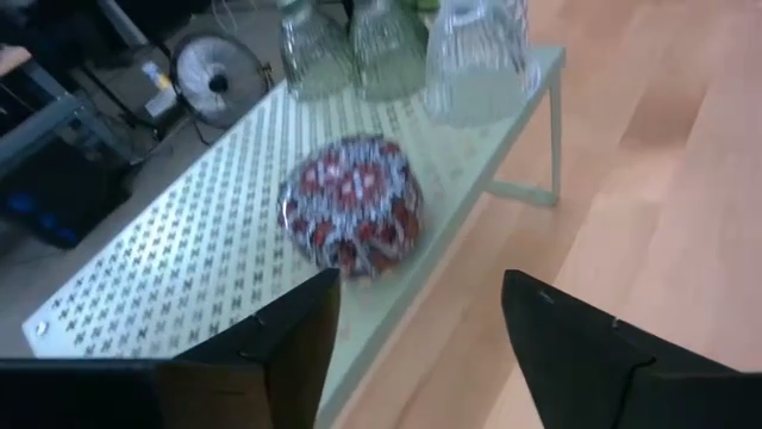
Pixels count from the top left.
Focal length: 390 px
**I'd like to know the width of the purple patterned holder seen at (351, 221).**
57 millimetres

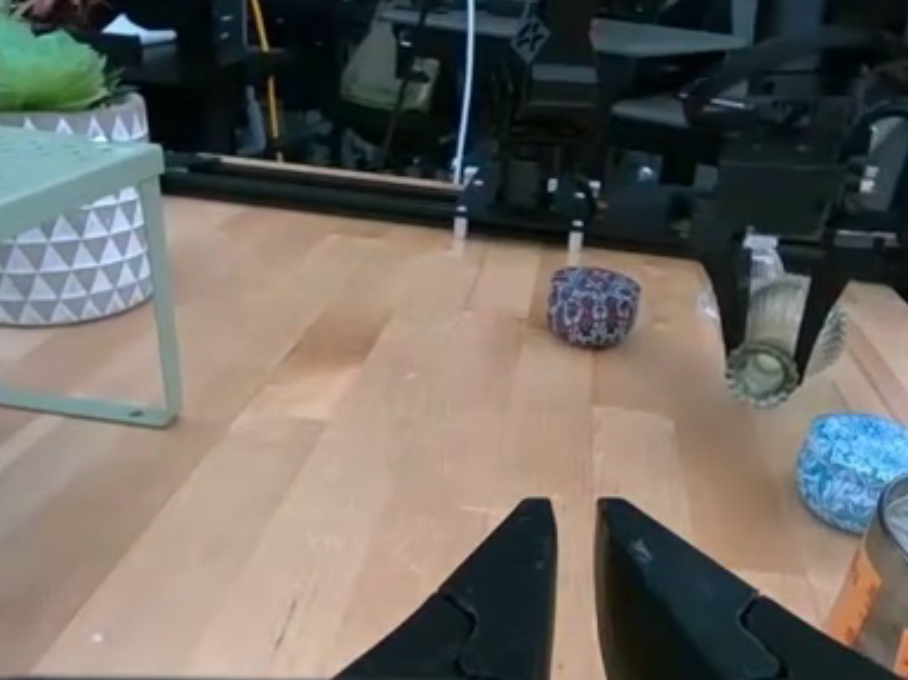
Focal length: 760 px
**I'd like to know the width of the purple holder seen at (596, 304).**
62 millimetres

